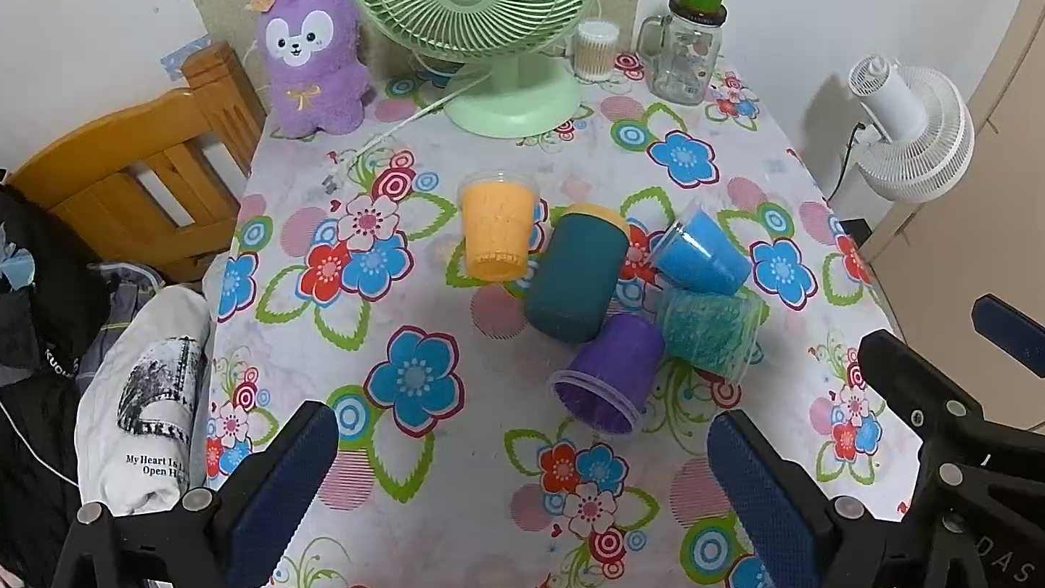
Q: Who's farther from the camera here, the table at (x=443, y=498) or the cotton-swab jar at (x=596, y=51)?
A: Probably the cotton-swab jar.
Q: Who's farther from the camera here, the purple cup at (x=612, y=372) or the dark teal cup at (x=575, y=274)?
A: Probably the dark teal cup.
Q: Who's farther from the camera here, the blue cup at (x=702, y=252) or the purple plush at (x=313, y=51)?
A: Probably the purple plush.
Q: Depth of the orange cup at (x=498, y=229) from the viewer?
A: The orange cup at (x=498, y=229) sits about 37.5 cm away.
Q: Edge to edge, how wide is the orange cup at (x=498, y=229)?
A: 6.1 cm or so.
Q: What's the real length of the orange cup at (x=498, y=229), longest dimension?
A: It's 9.2 cm long.
